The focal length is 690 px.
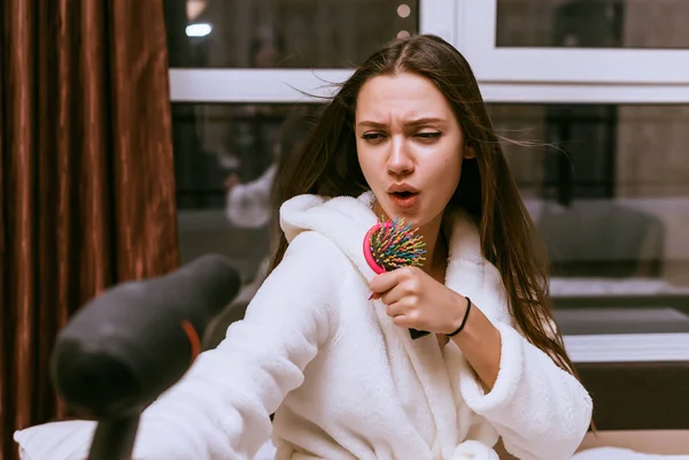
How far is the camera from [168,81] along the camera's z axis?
5.00ft

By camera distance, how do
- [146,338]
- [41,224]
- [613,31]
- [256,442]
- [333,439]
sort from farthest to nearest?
[613,31] → [41,224] → [333,439] → [256,442] → [146,338]

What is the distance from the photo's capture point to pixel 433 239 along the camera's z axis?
1.22m

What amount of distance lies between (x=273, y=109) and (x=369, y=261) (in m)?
1.05

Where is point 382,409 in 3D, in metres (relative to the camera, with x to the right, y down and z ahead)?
(0.06, 0.26, 0.99)

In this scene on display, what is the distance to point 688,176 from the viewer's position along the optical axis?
209 centimetres

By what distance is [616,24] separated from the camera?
1930mm

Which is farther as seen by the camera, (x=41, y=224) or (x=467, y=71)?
(x=41, y=224)

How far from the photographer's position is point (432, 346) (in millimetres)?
1072

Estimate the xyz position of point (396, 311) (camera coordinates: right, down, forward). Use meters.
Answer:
(0.07, 0.11, 0.92)

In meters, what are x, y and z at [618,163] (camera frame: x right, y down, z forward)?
(0.89, -0.21, 2.23)

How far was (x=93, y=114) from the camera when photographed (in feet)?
4.74

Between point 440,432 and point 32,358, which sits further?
point 32,358

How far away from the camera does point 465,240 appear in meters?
1.23

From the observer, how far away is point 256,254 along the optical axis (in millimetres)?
2004

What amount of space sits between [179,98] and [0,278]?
0.60m

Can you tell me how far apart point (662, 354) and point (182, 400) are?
59.0 inches

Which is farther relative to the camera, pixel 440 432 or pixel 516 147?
pixel 516 147

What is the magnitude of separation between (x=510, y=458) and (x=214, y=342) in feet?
2.39

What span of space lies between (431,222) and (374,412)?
358mm

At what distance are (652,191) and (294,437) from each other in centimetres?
164

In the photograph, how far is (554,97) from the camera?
1.82 m

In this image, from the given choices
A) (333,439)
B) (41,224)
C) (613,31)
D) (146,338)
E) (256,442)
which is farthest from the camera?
(613,31)
